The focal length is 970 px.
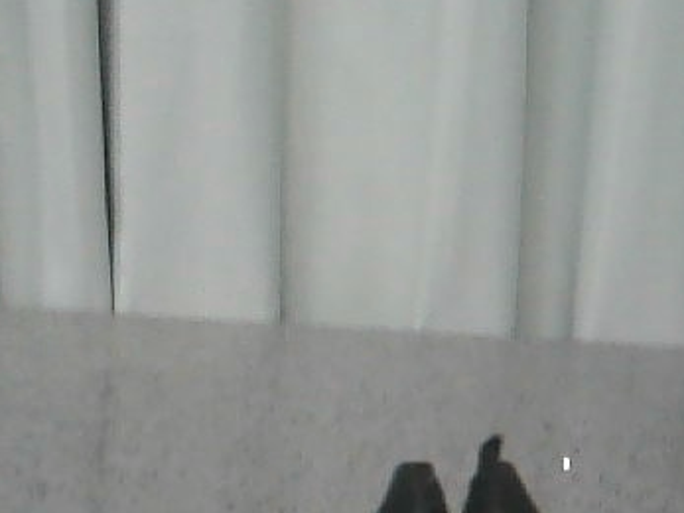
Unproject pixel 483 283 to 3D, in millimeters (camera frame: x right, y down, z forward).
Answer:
(93, 18, 634)

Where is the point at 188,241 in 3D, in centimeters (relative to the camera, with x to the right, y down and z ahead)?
(-9.6, -0.9, 63.3)

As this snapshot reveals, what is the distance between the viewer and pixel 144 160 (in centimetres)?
61.9

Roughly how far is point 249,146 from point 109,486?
26.3cm

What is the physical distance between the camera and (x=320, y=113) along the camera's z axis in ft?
2.12

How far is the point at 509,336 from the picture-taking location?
64.5 cm

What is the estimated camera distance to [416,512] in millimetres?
97

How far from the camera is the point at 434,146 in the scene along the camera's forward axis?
60.4 centimetres

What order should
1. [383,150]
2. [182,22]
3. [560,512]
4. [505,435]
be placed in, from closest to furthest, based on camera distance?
[560,512] → [505,435] → [182,22] → [383,150]

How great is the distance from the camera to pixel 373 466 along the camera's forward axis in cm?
44.5

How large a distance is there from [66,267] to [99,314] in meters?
0.04

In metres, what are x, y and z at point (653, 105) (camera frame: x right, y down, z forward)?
(0.199, -0.097, 0.603)

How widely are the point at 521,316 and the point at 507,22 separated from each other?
0.20m

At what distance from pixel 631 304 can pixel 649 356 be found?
0.143ft

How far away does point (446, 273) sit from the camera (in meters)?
0.63

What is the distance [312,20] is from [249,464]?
31.2 cm

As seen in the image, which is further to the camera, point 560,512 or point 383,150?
point 383,150

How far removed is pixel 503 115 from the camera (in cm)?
60.1

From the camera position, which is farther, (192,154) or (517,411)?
(192,154)

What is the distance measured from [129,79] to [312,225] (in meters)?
0.15

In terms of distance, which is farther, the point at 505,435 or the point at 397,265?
the point at 397,265

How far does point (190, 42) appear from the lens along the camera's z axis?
600mm

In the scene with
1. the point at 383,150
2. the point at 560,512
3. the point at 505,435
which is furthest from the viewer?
the point at 383,150
